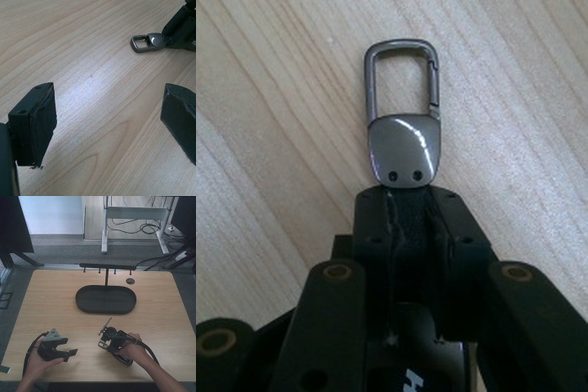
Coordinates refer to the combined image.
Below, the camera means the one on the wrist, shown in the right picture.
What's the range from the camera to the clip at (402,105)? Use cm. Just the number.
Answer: 11
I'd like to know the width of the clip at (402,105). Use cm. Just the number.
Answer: 2
